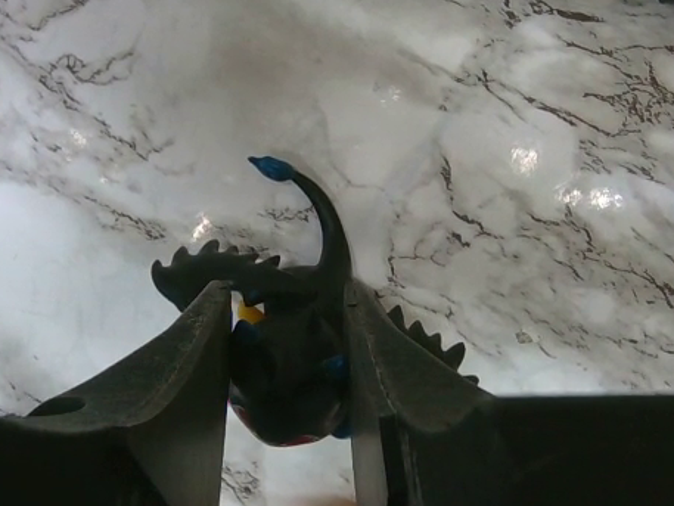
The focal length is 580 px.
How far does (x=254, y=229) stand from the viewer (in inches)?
7.53

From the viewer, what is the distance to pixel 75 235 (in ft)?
0.653

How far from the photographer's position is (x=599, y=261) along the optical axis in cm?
18.1

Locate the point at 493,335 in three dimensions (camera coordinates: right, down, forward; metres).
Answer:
(0.050, 0.026, 0.189)

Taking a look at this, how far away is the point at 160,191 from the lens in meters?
0.193

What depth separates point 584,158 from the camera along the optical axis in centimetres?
17.6

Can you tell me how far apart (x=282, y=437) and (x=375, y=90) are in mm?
105

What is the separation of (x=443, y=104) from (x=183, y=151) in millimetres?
85

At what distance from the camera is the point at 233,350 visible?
0.142m

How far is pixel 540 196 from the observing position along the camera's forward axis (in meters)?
0.179

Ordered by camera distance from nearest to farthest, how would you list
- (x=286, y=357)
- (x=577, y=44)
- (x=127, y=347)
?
(x=286, y=357), (x=577, y=44), (x=127, y=347)

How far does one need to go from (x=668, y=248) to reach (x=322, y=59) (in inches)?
4.74

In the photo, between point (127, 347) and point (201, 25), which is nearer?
point (201, 25)

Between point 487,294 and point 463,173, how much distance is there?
3.9cm

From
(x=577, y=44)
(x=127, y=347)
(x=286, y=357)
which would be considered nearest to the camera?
(x=286, y=357)

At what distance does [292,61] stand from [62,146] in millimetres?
85

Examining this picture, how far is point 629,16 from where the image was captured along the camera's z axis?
0.548ft

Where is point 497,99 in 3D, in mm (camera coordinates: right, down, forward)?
(49, -47, 175)

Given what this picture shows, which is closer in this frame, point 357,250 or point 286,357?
point 286,357

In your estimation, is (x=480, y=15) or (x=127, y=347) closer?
(x=480, y=15)

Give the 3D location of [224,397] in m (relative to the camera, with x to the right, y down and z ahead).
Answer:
(-0.026, 0.034, 0.137)

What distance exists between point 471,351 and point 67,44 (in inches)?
6.63

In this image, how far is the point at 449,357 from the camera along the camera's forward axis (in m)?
0.189
